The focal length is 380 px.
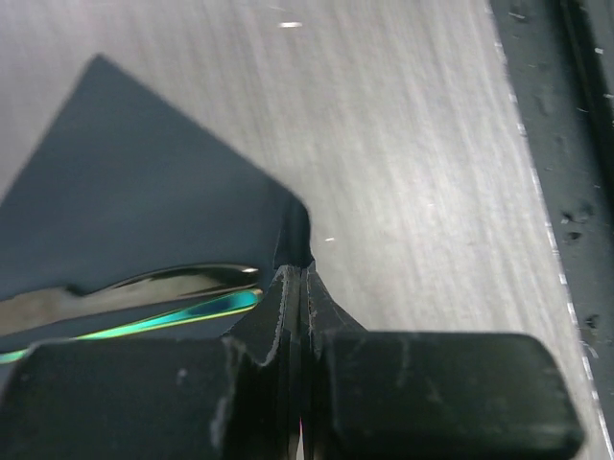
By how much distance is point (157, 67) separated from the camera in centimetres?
19.6

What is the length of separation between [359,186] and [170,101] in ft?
0.355

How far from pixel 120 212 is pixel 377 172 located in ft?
0.448

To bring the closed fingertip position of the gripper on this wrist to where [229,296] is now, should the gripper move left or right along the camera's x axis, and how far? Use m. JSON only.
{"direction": "left", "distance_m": 0.037}

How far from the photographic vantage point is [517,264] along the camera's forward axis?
0.189 meters

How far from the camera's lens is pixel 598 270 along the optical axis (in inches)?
7.42

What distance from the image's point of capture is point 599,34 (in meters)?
0.182

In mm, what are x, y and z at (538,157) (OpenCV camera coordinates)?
(118, -38, 190)

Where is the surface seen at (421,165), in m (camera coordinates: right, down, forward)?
(0.057, -0.034, 0.190)

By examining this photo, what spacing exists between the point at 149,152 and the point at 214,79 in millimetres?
51

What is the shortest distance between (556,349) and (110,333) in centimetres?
23.3

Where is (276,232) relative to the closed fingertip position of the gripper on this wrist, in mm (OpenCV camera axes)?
(-13, -18, 44)

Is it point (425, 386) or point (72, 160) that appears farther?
point (72, 160)

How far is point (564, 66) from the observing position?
0.187 m

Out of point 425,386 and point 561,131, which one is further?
point 561,131

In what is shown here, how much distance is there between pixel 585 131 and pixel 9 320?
1.051ft

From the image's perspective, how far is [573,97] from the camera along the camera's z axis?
18.7cm

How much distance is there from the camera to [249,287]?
0.195 metres

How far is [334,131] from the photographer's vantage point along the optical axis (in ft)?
0.628

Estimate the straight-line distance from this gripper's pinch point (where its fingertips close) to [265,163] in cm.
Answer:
7.2

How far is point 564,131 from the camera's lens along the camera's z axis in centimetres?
18.8

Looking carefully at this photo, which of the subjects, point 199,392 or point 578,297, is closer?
point 199,392

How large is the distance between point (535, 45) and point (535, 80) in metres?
0.017

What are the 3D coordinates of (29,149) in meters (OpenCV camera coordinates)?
(-0.150, -0.044, 0.201)

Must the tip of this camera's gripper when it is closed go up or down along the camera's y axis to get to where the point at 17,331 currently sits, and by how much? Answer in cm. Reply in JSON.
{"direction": "down", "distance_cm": 3.6}
